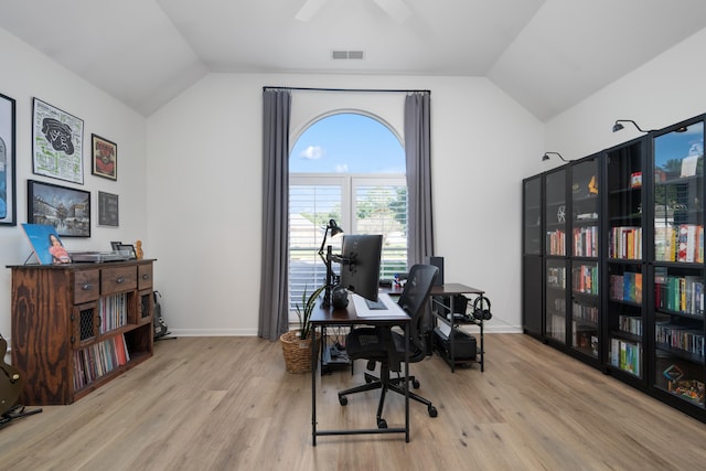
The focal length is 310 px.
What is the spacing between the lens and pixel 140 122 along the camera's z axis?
3.78 metres

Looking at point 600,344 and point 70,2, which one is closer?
point 70,2

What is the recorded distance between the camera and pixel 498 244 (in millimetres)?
4039

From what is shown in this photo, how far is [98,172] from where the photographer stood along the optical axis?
3.14 meters

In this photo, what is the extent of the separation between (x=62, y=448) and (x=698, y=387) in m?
4.02

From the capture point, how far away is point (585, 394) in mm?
2416

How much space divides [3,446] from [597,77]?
17.7 feet

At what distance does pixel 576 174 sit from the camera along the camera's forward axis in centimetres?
320

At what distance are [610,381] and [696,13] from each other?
9.41 ft

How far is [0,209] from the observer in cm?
222

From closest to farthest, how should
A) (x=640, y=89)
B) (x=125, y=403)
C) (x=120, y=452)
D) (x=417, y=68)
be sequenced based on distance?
(x=120, y=452), (x=125, y=403), (x=640, y=89), (x=417, y=68)

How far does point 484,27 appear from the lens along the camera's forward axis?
10.3 ft

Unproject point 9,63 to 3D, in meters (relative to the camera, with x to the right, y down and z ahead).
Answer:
(-2.54, -1.27, 2.30)

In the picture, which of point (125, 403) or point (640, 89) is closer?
point (125, 403)

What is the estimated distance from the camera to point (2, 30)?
2.26 m

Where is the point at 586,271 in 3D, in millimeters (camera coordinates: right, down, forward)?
(2287, 357, 3053)

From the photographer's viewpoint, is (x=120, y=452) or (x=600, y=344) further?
(x=600, y=344)

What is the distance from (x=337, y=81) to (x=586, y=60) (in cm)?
264

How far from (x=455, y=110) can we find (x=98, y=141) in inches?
159

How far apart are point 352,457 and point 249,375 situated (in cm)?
140

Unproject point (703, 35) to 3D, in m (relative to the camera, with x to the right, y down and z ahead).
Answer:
(2.58, -1.47, 2.29)

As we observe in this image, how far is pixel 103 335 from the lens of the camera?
2.56 m

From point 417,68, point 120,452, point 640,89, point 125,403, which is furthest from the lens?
point 417,68
